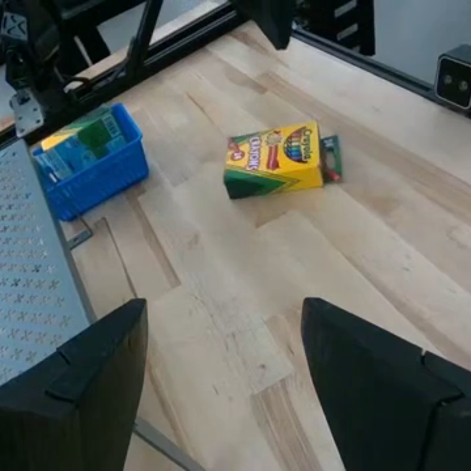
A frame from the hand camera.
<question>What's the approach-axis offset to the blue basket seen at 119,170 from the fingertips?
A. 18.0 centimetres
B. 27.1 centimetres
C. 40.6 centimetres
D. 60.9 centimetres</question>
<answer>C</answer>
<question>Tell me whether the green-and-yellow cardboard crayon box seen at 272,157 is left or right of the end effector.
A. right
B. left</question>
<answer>A</answer>
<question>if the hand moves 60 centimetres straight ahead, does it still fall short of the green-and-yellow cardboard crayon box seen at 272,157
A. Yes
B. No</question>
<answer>B</answer>
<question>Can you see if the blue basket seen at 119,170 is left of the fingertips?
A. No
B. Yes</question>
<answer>B</answer>
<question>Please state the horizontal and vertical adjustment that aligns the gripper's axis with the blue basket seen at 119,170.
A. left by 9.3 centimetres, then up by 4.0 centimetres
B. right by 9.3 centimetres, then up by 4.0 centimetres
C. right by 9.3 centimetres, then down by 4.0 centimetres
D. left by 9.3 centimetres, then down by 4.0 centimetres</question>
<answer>D</answer>
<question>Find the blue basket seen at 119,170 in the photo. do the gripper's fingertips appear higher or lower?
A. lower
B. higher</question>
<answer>A</answer>
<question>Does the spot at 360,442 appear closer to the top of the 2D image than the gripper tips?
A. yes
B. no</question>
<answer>B</answer>
